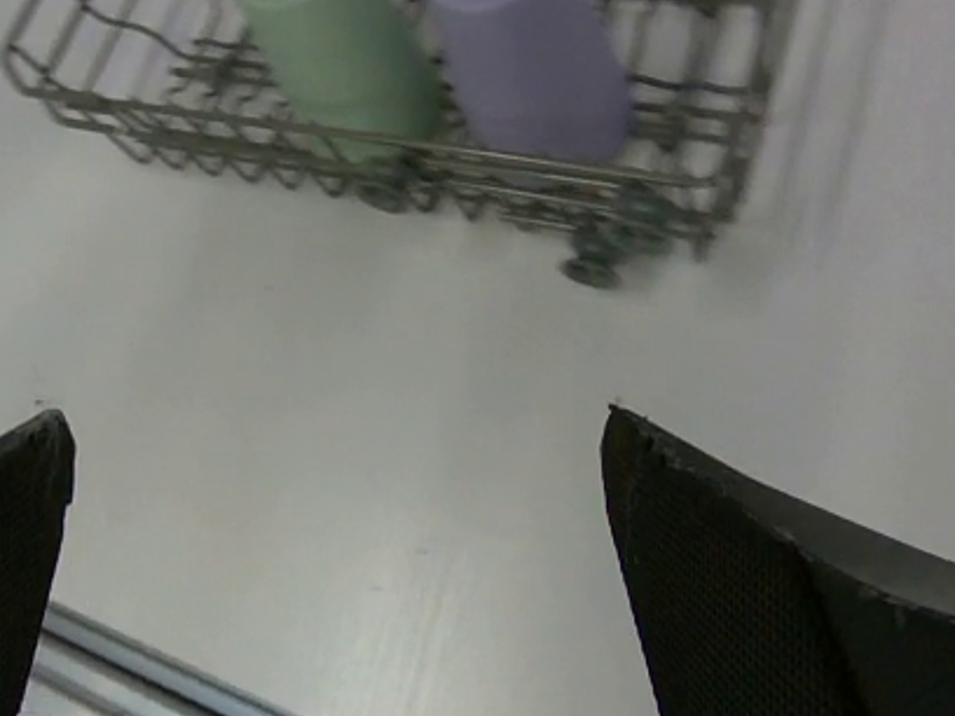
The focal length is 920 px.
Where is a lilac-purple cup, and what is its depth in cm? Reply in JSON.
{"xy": [539, 78], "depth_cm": 40.8}
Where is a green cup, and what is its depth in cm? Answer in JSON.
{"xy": [345, 57], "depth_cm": 44.7}
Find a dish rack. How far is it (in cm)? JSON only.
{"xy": [127, 43], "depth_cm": 66.3}
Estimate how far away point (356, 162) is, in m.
0.51
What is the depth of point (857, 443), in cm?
38.7
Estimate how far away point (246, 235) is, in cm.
55.4
